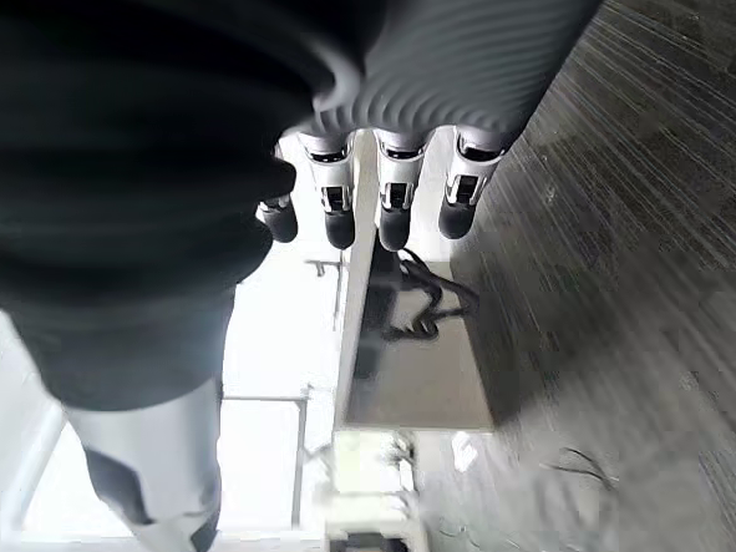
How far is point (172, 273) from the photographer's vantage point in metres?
0.060

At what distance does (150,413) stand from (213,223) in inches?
1.54

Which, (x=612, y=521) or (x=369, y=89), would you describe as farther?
(x=612, y=521)

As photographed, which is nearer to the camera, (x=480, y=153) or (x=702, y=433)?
(x=480, y=153)

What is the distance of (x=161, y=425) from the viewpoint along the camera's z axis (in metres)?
0.075

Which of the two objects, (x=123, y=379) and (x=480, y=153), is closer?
(x=123, y=379)

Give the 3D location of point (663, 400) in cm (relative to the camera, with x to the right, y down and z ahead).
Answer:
(62.6, 26.5, 83.8)

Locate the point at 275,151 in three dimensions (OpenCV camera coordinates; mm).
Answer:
(-17, -23, 75)

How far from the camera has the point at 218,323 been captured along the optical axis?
0.072m

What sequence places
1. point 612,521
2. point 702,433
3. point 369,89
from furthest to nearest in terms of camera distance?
point 612,521 → point 702,433 → point 369,89

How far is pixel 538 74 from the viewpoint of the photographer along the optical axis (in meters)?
0.105

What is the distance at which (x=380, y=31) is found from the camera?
0.069 meters

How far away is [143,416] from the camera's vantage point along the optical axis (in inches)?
2.85

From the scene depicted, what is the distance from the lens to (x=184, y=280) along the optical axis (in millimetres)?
62

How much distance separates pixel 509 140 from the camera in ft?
0.458

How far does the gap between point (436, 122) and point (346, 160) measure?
0.159ft

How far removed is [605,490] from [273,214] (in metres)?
1.177

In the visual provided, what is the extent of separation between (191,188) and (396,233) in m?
0.149

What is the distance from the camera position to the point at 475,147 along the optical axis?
0.465 ft

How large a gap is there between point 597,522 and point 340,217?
1.215 meters

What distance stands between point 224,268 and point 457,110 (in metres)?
0.069

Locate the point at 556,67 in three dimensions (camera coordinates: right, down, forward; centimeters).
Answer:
(5.2, -5.7, 11.2)

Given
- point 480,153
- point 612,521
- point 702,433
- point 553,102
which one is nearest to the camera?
point 480,153
